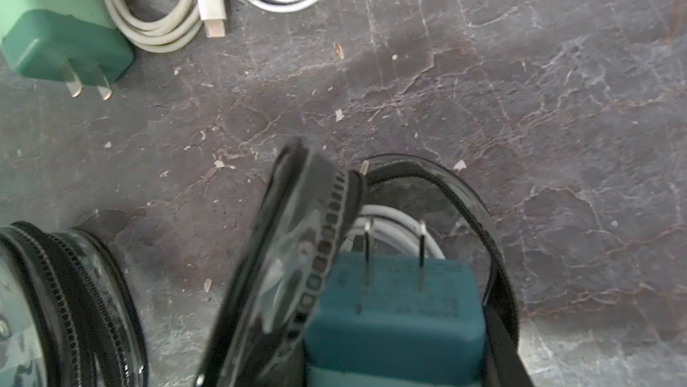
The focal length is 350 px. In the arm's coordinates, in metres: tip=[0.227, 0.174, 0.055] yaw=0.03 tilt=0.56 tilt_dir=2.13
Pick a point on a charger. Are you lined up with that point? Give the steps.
Charger: pixel (393, 327)
Where the gripper would land: (383, 343)
Offset right in the picture ≈ 0.007 m
Offset up in the picture ≈ 0.013 m
Picture right, in the arm's axes = (cos(yaw), sin(yaw)) = (cos(0.03), sin(0.03)) = (1.000, 0.030)
Picture up, in the arm's axes = (-sin(yaw), cos(yaw)) = (-0.030, 1.000)
Move = offset right · picture right + offset up · picture up = 0.007 · (1.000, 0.030) + 0.013 · (-0.030, 1.000) = (0.007, 0.013) m
New position = tip + move = (0.227, 0.174) + (0.007, 0.013) = (0.234, 0.187) m
Length of the move = √(0.007² + 0.013²) = 0.015 m
Lined up (within 0.02 m)? 0.015 < 0.02, so yes
